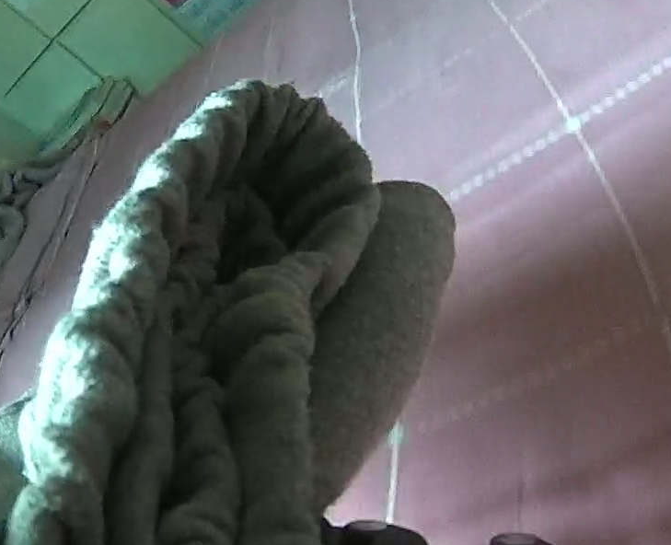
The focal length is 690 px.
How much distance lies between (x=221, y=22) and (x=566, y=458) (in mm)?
1716

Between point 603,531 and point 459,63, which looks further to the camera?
point 459,63

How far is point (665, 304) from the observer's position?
283 mm

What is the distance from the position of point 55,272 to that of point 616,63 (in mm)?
910

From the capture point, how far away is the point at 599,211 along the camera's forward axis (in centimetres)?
34.5

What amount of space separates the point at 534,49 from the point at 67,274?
77.3cm

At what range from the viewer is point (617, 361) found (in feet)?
0.929

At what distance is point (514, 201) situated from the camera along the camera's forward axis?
1.328ft

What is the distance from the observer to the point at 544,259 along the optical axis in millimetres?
355

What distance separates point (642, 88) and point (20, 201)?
1276 millimetres

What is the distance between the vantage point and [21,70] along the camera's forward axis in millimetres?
1801

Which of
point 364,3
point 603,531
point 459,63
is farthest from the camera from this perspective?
point 364,3

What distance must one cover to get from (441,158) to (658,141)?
0.180 meters

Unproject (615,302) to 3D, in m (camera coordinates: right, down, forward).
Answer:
(0.133, 0.011, 0.303)

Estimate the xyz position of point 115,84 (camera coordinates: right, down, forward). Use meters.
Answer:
(-0.593, -0.536, 1.791)

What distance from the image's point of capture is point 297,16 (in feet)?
3.177

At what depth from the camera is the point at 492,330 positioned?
353 millimetres

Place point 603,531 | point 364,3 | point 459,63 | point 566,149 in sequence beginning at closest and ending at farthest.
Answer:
point 603,531 → point 566,149 → point 459,63 → point 364,3

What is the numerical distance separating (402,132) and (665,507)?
0.386 meters

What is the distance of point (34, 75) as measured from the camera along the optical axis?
1815mm

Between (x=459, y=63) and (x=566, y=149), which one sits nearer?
(x=566, y=149)

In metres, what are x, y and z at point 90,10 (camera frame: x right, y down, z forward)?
(-0.640, -0.739, 1.707)
